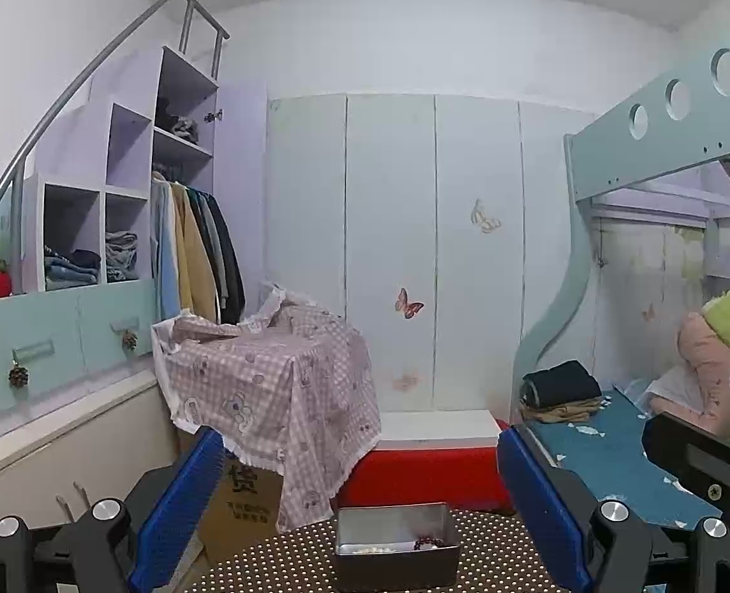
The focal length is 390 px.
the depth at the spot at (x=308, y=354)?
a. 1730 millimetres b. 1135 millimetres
b. 1135 millimetres
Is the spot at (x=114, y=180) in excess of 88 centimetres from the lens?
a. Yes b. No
a. Yes
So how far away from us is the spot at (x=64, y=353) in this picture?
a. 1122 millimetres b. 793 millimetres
b. 793 millimetres
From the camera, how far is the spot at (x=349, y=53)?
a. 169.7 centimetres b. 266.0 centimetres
a. 169.7 centimetres
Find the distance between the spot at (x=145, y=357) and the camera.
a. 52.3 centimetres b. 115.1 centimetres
b. 115.1 centimetres
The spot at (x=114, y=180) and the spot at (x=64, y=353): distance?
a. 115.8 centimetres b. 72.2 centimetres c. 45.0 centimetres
b. 72.2 centimetres
